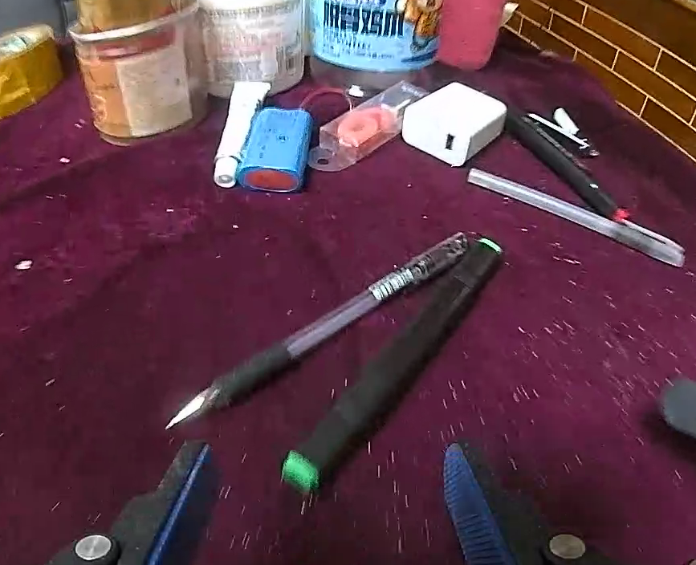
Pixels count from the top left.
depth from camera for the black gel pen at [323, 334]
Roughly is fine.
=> 20 cm
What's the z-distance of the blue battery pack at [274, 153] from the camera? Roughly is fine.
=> 26 cm
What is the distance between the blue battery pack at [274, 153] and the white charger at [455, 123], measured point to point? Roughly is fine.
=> 11 cm
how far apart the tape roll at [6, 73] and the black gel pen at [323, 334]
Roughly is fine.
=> 36 cm
